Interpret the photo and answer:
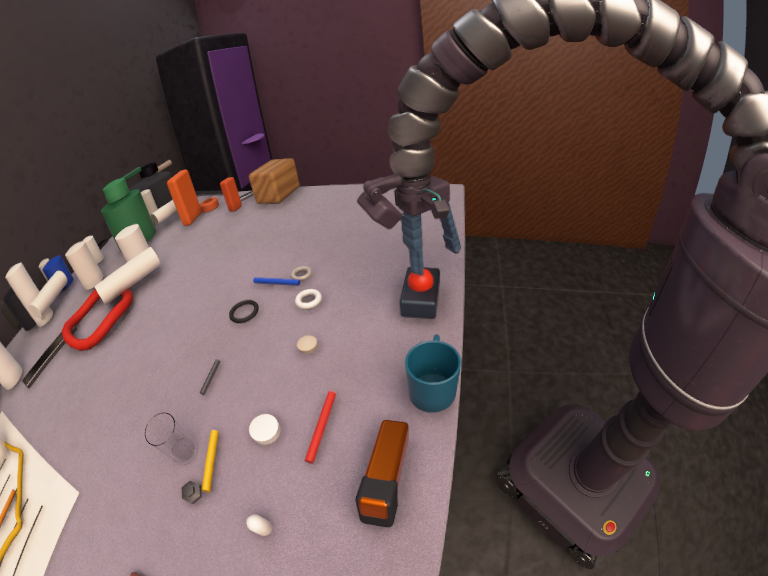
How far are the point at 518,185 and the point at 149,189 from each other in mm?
2118

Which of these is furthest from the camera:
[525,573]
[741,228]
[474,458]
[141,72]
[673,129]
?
[673,129]

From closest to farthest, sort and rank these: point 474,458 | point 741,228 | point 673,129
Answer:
point 741,228 < point 474,458 < point 673,129

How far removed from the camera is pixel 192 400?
611 mm

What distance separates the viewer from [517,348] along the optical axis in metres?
1.530

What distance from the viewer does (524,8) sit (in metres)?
0.311

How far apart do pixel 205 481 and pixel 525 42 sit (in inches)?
32.72

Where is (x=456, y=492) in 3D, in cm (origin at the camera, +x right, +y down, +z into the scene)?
(25.8, 72.9, 105.2)

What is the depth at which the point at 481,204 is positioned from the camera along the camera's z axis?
215.0 centimetres

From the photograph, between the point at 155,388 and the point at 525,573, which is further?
the point at 525,573

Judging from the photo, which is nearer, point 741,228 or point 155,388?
point 741,228

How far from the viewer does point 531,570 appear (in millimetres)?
778

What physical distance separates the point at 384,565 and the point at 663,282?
0.638 m

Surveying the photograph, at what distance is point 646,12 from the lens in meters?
0.249

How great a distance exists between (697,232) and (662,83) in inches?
75.65

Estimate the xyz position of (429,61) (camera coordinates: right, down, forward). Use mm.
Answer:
(68, -337, 429)

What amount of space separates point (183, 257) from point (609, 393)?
1.828 metres

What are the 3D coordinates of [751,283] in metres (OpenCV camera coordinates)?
(0.479, -0.006, 0.260)

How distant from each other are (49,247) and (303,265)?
1.321 meters

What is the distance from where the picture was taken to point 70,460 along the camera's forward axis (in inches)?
18.45

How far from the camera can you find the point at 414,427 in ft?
1.783

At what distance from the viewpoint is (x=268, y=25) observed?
1.672m
